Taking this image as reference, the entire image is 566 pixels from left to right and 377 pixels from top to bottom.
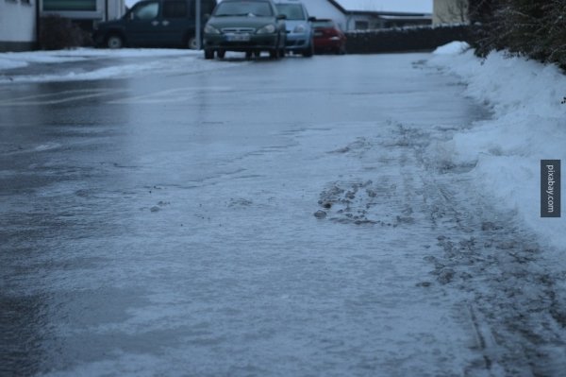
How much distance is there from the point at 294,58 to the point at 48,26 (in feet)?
24.9

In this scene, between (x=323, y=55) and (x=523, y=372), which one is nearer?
(x=523, y=372)

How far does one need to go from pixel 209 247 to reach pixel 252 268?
1.61 feet

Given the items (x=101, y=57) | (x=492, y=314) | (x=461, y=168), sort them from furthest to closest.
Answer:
(x=101, y=57), (x=461, y=168), (x=492, y=314)

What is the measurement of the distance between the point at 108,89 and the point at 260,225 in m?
10.8

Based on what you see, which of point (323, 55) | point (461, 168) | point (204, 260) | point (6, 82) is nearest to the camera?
point (204, 260)

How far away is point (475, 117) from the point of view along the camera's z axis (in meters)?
10.2

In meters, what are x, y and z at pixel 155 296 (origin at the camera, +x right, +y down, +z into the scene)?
(-0.48, 0.40, 4.07)

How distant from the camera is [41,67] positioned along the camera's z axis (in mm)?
21828

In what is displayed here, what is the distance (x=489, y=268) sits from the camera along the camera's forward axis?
4.39 meters

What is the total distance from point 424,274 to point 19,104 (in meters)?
9.53

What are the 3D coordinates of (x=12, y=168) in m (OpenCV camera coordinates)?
(-1.87, -0.14, 7.53)

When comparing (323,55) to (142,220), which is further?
(323,55)

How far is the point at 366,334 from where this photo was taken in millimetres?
3543

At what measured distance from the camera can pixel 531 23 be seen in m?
10.6

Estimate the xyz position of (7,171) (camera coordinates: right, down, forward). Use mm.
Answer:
(-1870, -115, 7391)

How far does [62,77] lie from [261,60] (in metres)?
9.15

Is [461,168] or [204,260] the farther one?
[461,168]

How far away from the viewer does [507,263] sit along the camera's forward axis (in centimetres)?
448

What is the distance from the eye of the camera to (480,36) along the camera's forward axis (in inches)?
752

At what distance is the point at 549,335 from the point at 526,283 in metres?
0.66

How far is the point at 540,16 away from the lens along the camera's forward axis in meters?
11.0

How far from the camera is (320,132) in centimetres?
952
